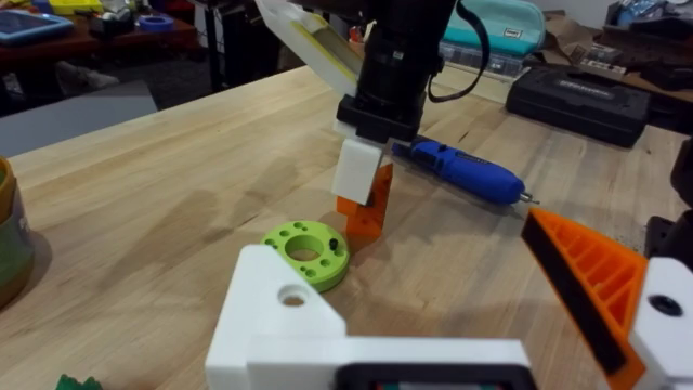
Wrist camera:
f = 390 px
> depth of pixel (46, 291)
Report lengths in mm.
About 352 mm.
> Pixel (407, 180) — depth? Report lengths in mm.
About 551 mm.
> Pixel (407, 180) is how far from pixel (316, 360)? Report lengths in mm.
About 482 mm.
> How much more distant from the viewpoint is pixel (167, 94) than pixel (142, 339)? Report lengths in mm.
About 2102 mm.
